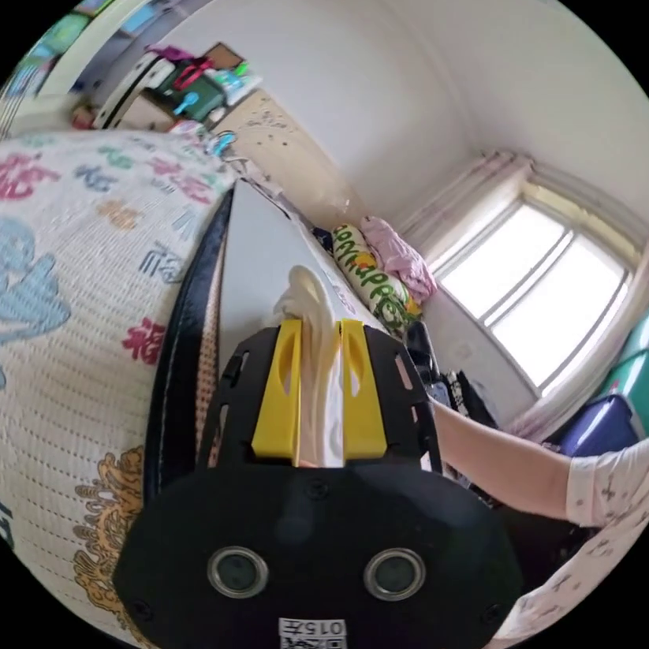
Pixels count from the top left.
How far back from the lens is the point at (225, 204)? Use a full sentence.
The point at (225, 204) appears at a camera distance of 0.77m.
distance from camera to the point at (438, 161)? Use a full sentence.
The point at (438, 161) sits 2.84m from the camera.
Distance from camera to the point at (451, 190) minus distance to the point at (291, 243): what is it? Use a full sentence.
Compared with the point at (291, 243), the point at (451, 190) is farther from the lens by 1.52m.
